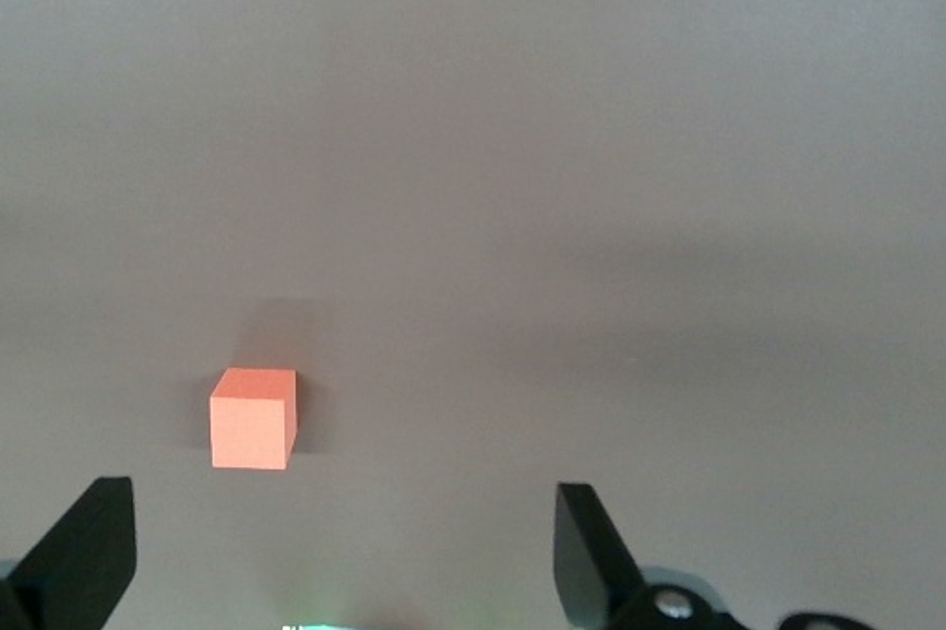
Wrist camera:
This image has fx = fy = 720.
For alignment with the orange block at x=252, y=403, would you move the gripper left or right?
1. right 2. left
2
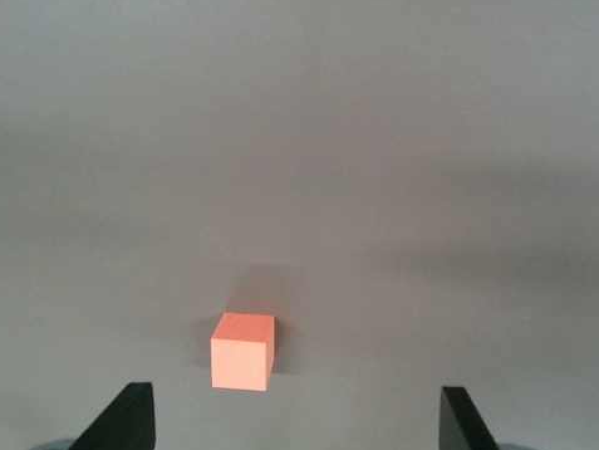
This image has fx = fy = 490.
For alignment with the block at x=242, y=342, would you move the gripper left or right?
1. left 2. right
1
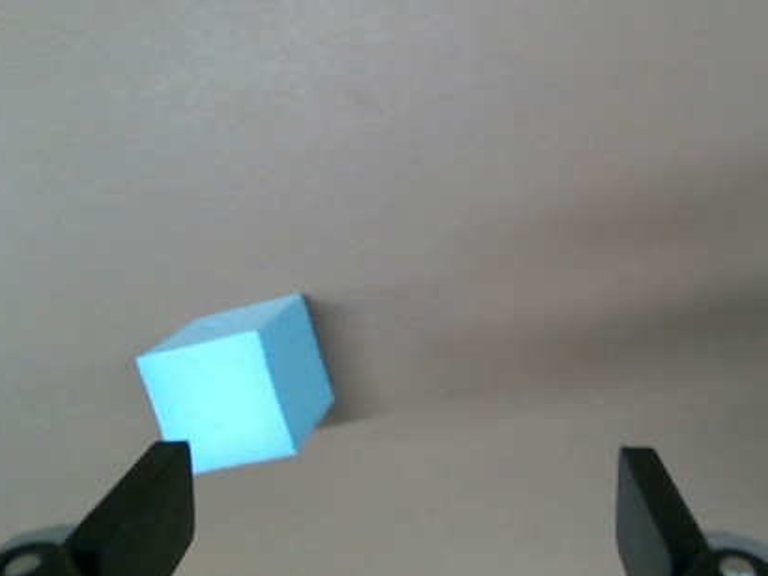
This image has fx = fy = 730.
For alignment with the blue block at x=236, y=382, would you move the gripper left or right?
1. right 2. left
2
